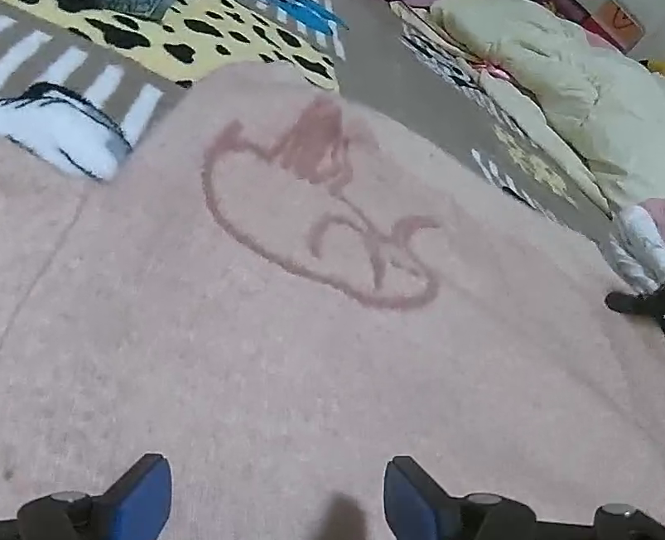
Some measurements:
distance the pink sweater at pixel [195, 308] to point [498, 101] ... 91.7 cm
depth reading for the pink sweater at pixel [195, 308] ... 20.4 cm
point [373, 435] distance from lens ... 21.3 cm
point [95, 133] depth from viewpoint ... 25.4 cm
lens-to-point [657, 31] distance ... 166.8 cm
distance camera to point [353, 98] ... 51.5 cm
